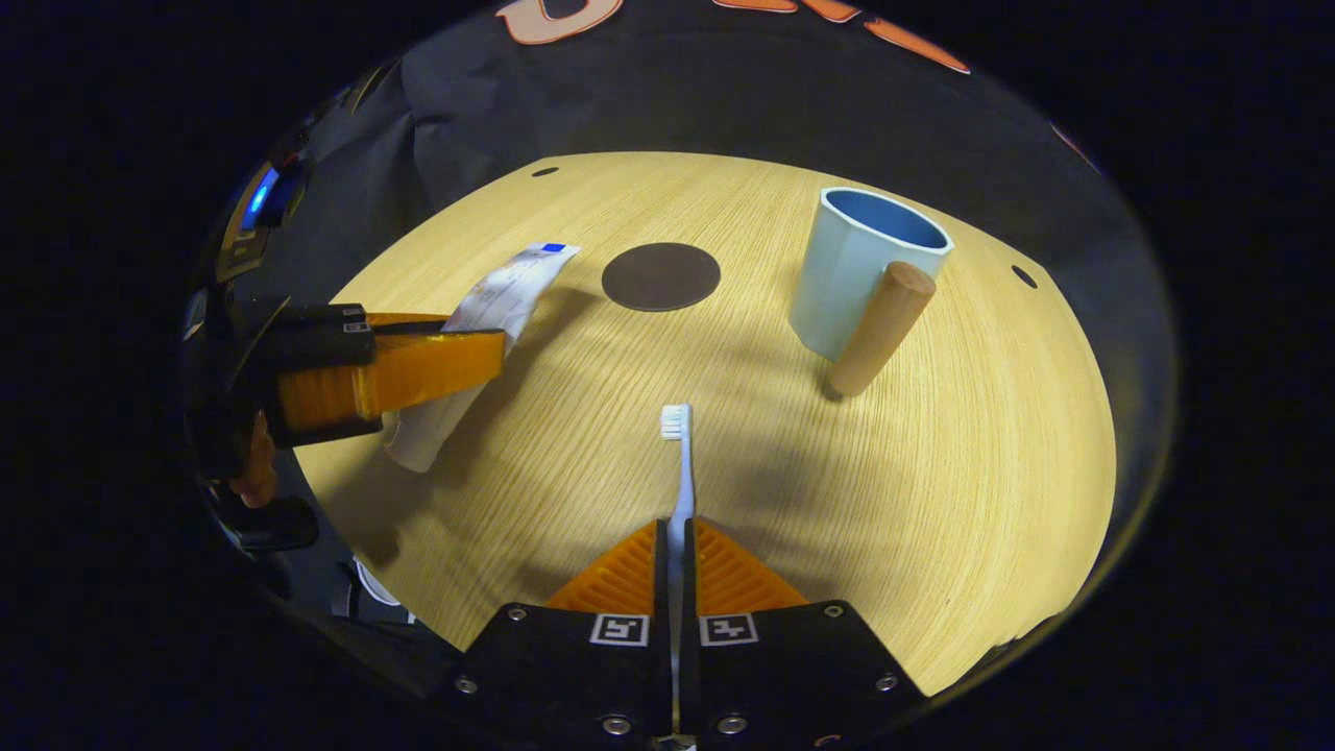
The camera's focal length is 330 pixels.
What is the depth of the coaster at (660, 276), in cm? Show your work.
True size ~ 9.2 cm
Edge pixels: (601, 281), (720, 274)
Size in pixels = sqrt((720 - 601)**2 + (281 - 274)**2) = 119 px
Depth = focal length * true size / size in pixels = 330 * 9.2 / 119 = 25.5 cm
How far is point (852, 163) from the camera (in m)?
0.37
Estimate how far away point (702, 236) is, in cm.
27.9
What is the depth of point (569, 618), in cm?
6.1
